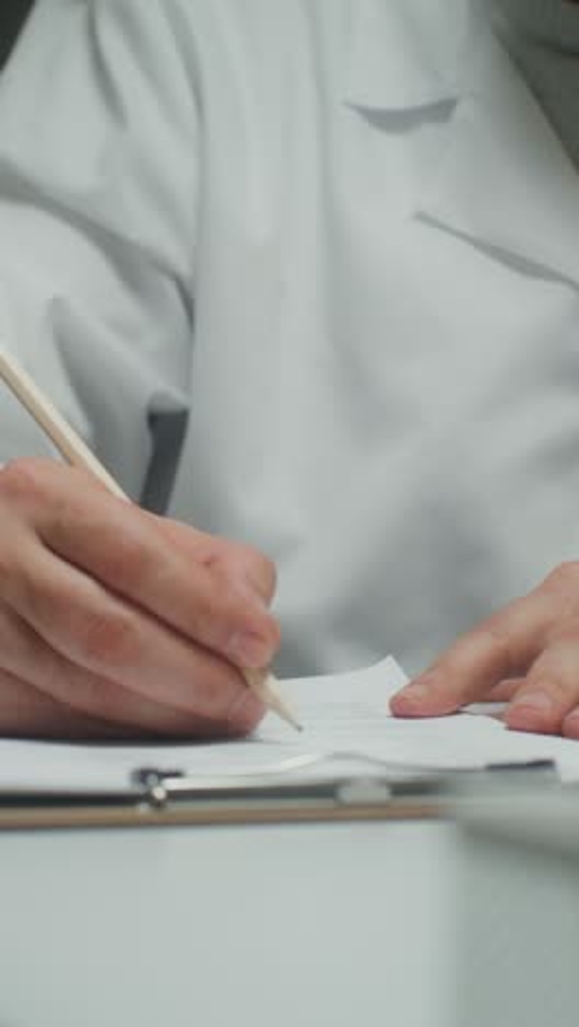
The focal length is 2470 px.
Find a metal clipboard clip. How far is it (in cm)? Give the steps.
Pixel: (334, 788)
Edges: (141, 797), (558, 780)
Apparent size = sqrt((558 - 141)^2 + (797 - 780)^2) = 417 px
True size ≈ 11.8 cm
Distance from the camera = focal length * true size / apparent size = 2470 * 11.8 / 417 = 69.9 cm
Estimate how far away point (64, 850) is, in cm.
65.9
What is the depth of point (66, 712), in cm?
85.2
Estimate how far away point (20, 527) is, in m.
0.86
